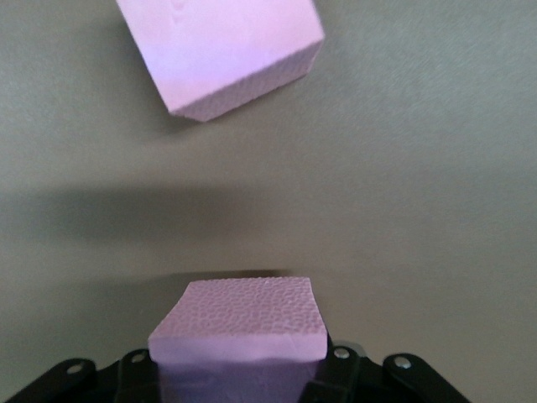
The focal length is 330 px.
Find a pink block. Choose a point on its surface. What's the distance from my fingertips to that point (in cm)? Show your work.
Where the fingertips would meet: pixel (249, 321), depth: about 16.4 cm
Pink block: pixel (215, 54), depth: about 10.6 cm
Ahead = object depth - fingertip depth = 10.6 - 16.4 = -5.8 cm
Right of the fingertips: about -0.7 cm
Down from the fingertips: about -10.8 cm
Total distance = sqrt(ahead^2 + right^2 + down^2) = sqrt((-5.8)^2 + (-0.7)^2 + (-10.8)^2) = 12.3 cm
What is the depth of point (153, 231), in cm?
18.4
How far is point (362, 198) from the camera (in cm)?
17.8
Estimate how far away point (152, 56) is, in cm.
10.7
